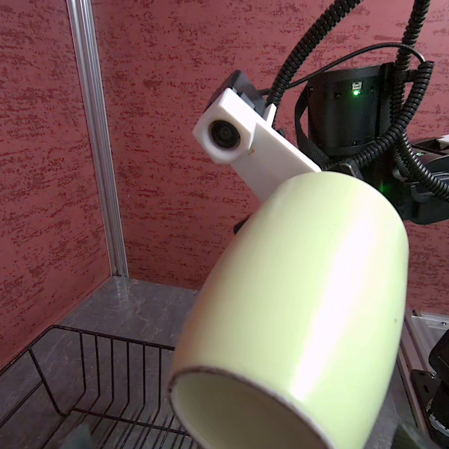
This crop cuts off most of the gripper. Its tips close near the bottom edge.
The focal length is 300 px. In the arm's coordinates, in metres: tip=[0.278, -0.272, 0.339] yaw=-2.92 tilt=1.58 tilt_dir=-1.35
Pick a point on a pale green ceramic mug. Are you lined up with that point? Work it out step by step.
Pale green ceramic mug: pixel (287, 350)
Spot straight below the gripper: (241, 438)
Error right in the image ~ 0.011 m
Error up in the image ~ 0.000 m
Image right, in the arm's axes = (cos(yaw), sin(yaw)) = (cos(-2.92), sin(-2.92)) = (-0.976, -0.220)
Image up, in the arm's axes = (-sin(yaw), cos(yaw)) = (0.220, -0.976)
Move = error right * image right + error up * image up = 0.011 * (-0.976, -0.220) + 0.000 * (0.220, -0.976) = (-0.011, -0.002) m
Goal = tip + move = (0.278, -0.272) + (-0.011, -0.002) = (0.267, -0.274) m
Distance to move = sqrt((-0.011)**2 + (-0.002)**2) = 0.011 m
Lined up (within 0.02 m)? 0.011 < 0.02, so yes
